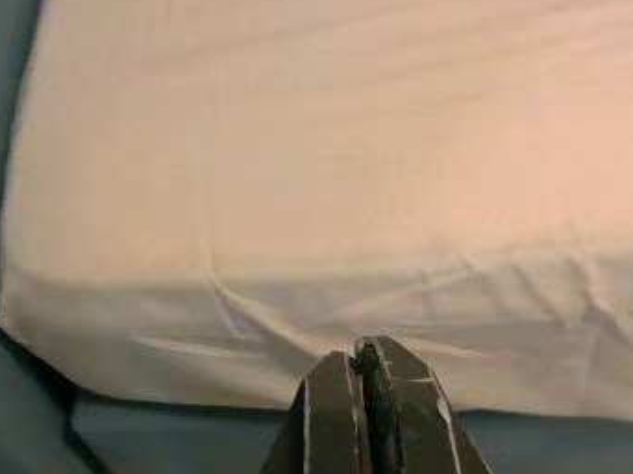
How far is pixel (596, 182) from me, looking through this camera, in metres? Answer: 0.493
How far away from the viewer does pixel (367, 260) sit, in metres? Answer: 0.473
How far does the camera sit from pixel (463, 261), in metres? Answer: 0.470
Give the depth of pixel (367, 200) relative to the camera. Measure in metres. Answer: 0.500
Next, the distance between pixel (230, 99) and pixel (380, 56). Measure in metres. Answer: 0.115
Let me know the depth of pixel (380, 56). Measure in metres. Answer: 0.575
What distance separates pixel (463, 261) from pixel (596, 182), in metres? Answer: 0.105
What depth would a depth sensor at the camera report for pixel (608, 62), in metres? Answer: 0.543
